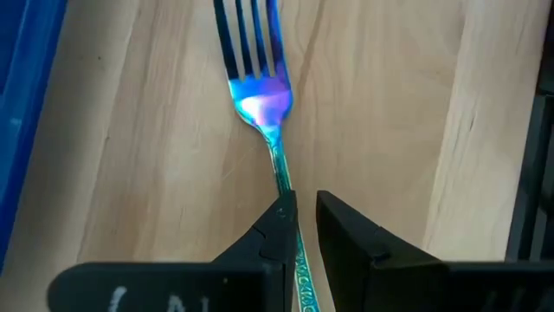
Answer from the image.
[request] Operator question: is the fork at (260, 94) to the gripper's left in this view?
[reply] Yep.
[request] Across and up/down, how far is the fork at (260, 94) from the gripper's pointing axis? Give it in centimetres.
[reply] left: 1.8; up: 4.1
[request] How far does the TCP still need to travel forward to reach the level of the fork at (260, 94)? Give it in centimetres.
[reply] 2.0
